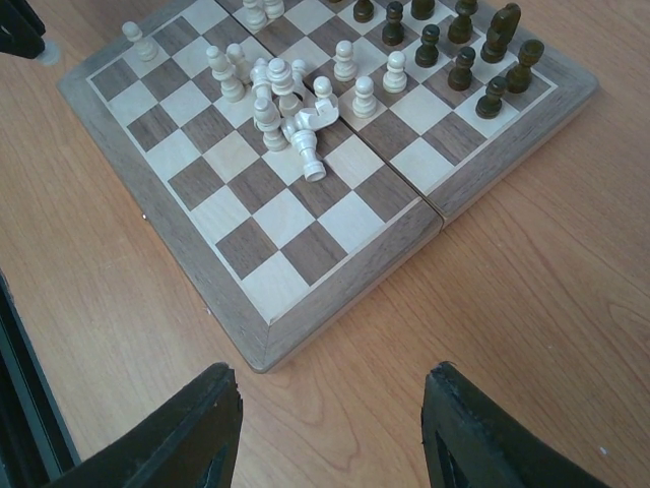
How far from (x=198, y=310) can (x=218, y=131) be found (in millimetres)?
125

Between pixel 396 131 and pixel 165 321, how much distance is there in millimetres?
200

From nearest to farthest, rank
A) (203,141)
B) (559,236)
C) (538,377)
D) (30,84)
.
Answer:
(538,377)
(559,236)
(203,141)
(30,84)

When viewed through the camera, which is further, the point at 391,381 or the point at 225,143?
the point at 225,143

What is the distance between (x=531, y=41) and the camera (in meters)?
0.238

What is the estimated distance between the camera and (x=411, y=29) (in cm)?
29.0

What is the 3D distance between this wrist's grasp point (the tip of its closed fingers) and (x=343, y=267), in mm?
144

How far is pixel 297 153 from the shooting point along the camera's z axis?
26.7cm

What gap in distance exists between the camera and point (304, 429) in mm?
235

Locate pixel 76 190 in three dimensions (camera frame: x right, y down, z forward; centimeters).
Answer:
(-19.5, -4.1, 30.8)

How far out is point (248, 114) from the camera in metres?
0.282

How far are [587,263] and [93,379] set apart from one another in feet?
1.068

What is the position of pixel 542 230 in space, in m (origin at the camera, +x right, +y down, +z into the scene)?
(0.141, -0.008, 0.257)

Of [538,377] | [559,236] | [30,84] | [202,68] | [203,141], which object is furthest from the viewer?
[30,84]

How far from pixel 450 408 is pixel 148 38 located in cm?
35.5

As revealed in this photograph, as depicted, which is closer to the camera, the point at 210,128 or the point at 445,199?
the point at 445,199

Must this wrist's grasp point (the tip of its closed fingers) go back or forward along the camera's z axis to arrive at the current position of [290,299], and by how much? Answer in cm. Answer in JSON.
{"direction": "forward", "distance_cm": 14.0}

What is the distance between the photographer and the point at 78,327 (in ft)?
0.891

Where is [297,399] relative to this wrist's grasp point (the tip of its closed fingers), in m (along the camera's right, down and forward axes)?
(-0.018, 0.061, 0.146)

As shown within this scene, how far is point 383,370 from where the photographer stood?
0.241m

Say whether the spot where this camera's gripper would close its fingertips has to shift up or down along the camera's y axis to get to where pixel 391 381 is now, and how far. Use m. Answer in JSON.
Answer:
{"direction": "down", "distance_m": 0.049}

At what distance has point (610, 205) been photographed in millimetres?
257

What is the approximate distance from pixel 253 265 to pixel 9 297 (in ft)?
0.627

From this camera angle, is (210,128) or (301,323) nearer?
(301,323)

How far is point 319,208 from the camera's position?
25.2cm

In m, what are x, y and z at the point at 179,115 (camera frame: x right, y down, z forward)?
(-0.107, -0.093, 0.289)

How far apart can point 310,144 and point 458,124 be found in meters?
0.098
